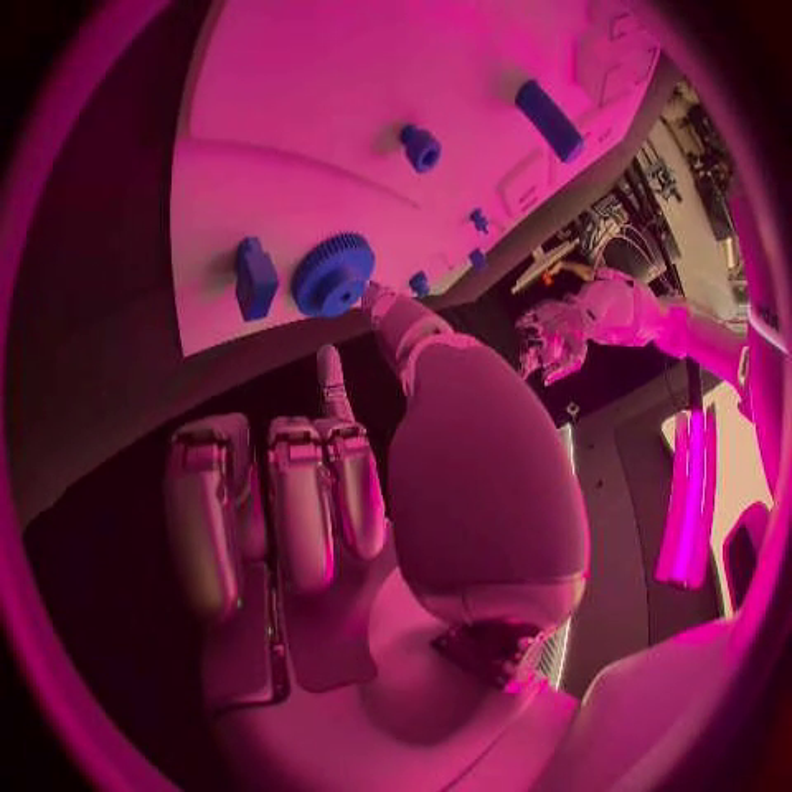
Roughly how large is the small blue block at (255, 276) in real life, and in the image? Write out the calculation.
Physical span ≈ 3.1 cm
Edges: (253, 237), (259, 318)
Span in pixels = √((259 - 253)² + (318 - 237)²) = 81 px
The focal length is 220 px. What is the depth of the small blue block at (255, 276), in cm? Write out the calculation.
Depth = focal length × physical span / span in pixels = 220 × 3.1 / 81 = 8.4 cm
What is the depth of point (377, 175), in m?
0.088
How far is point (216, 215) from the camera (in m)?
0.063
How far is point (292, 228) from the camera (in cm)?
9.6
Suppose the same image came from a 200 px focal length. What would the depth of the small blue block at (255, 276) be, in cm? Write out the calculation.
Depth = focal length × physical span / span in pixels = 200 × 3.1 / 81 = 7.7 cm
